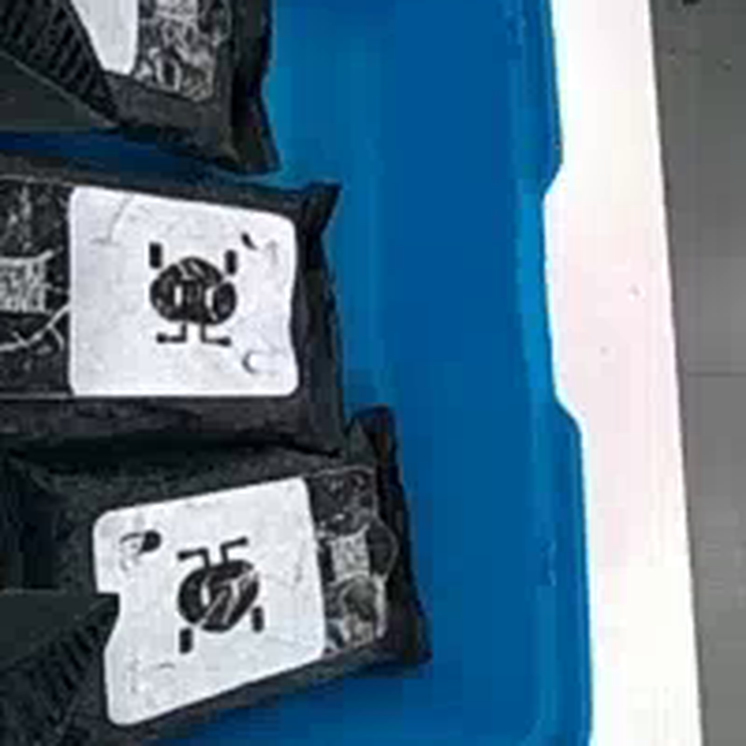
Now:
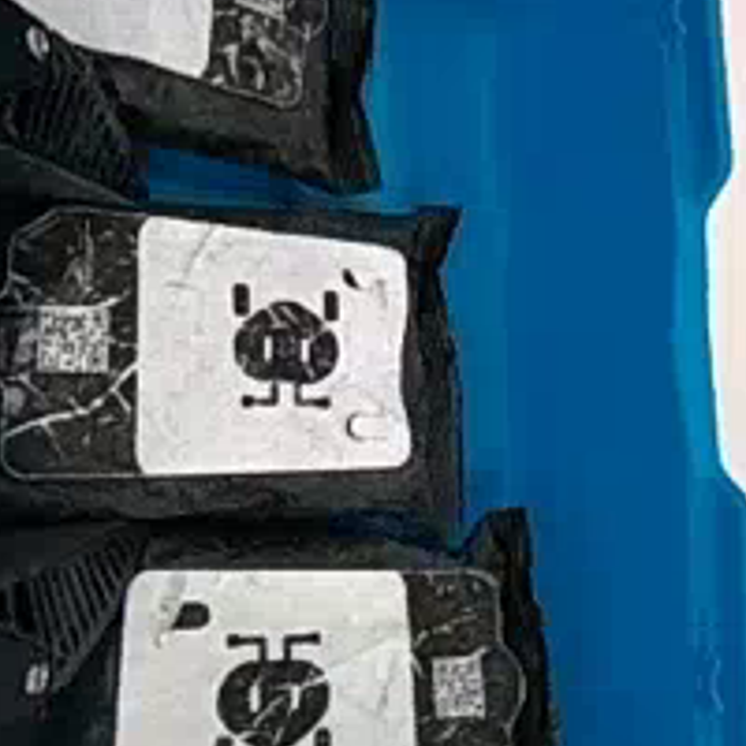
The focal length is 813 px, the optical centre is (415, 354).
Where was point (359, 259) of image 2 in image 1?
[256, 224]
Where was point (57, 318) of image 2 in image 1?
[2, 268]
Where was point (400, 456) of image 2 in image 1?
[289, 387]
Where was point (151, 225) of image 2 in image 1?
[79, 193]
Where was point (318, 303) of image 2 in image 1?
[221, 260]
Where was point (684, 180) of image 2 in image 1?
[523, 168]
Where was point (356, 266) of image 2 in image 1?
[252, 230]
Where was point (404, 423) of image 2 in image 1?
[292, 359]
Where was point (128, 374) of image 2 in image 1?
[62, 314]
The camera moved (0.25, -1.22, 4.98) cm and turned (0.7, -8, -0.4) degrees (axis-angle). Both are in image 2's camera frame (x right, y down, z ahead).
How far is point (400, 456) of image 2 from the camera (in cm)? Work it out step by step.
Same point in image 1: (289, 387)
Lens distortion: small
Without the rotation = (289, 387) rotated by (-0.7, 8, 0.4) degrees = (403, 396)
Disparity in y = 396 − 456 = -60 px
Pixels from centre = 396 − 354 = 42 px
Depth = (focal length × move down − pixels from centre × move ahead) ÷ disparity = (813 × (-1.22) − 42 × 4.98) ÷ (-60) = (-991.86 − 209.16) ÷ (-60) = -1201.02 ÷ (-60) = 20.0 cm
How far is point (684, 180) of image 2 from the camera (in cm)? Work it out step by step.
Same point in image 1: (523, 168)
Lens distortion: small
Without the rotation = (523, 168) rotated by (-0.7, 8, 0.4) degrees = (642, 174)
Disparity in x = 642 − 684 = -42 px
Pixels from centre = 642 − 415 = 227 px
Depth = (focal length × move right − pixels from centre × move ahead) ÷ disparity = (813 × 0.25 − 227 × 4.98) ÷ (-42) = (203.25 − 1130.46) ÷ (-42) = -927.21 ÷ (-42) = 22.1 cm
